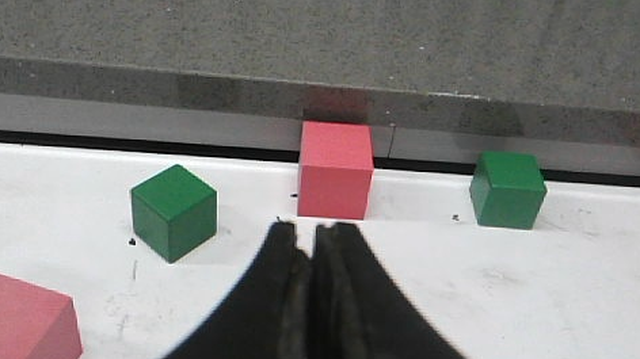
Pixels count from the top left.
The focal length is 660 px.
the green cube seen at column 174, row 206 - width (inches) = 2.8
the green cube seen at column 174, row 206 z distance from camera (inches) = 20.0
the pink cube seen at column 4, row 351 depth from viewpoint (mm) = 388
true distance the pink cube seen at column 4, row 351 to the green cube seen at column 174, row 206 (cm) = 15.5
